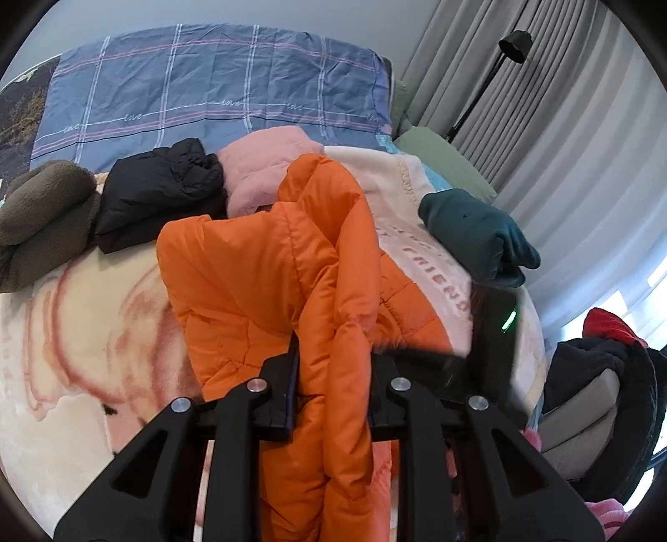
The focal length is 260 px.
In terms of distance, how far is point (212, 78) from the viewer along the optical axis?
2.128 feet

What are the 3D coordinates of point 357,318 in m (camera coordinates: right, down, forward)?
(0.009, 0.018, 0.091)

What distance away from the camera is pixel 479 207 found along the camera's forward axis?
1.605ft

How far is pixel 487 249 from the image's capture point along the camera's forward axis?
449 millimetres

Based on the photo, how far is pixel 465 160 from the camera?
0.96 m

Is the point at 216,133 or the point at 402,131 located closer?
the point at 216,133

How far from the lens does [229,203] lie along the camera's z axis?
1.174 feet

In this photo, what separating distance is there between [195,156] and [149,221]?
150mm

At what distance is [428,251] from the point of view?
0.51 metres

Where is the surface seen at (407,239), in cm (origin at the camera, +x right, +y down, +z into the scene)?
(15.6, -6.3, 52.2)

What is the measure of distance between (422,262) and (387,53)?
1314mm

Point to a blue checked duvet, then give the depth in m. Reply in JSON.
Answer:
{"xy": [209, 92], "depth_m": 0.663}

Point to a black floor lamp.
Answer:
[515,44]

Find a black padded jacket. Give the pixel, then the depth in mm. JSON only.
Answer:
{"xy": [159, 192], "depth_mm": 287}

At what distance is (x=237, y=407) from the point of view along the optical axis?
65 millimetres

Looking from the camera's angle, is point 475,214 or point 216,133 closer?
point 475,214

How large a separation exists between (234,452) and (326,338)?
54mm

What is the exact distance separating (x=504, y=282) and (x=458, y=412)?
0.56 meters

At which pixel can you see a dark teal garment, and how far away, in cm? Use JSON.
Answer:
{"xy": [480, 238], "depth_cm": 46.1}

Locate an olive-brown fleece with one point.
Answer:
(42,217)

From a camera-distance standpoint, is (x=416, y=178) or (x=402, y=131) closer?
(x=416, y=178)

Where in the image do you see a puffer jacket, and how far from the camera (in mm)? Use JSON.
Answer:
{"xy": [267, 267], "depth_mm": 116}

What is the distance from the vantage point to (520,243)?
1.447 feet
